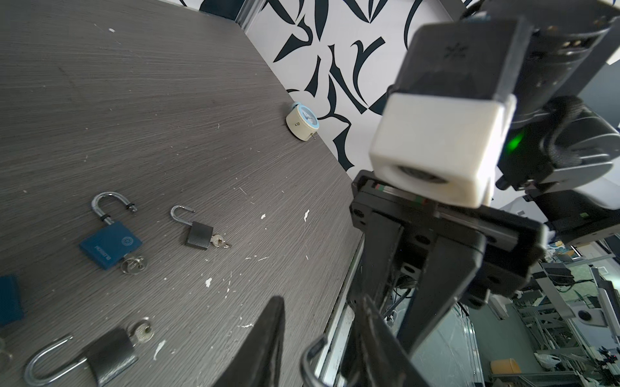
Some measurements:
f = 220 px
1. How much does the wrist need to advance for the fingertips to be even with the small black padlock near <200, 234>? No need to be exact. Say it as you would aloud.
One hundred seventy-eight millimetres.
2. gap between jaw tips and the blue padlock near <110, 246>? No need to be exact. Say it as you would aloud.
Two hundred fifty-five millimetres.
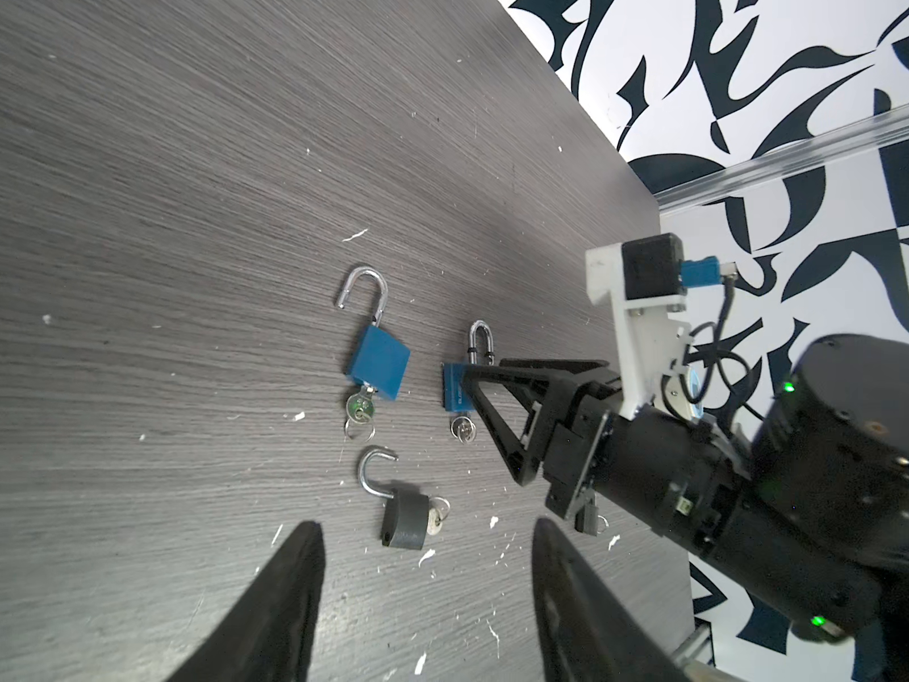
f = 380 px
3. How much does the wrist need to advance for the fingertips to be even with the dark padlock near <403, 520>? No need to be exact. Say it as you would aloud.
One hundred three millimetres.
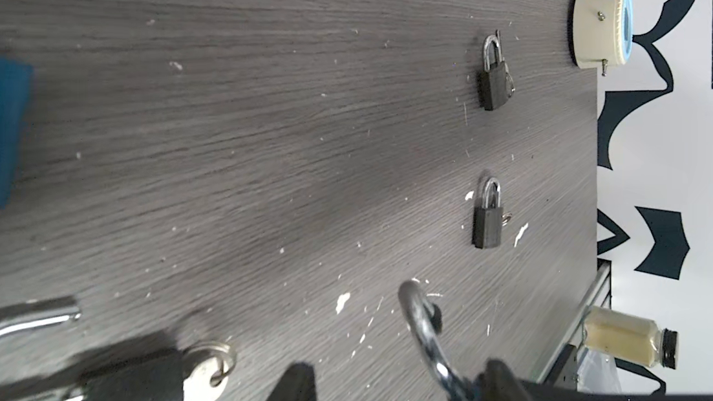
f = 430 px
4. How much does the wrist need to advance for the fingertips to be even with the silver key near <203, 379>? No need to be exact. Say it as you would aloud.
Forty-four millimetres.
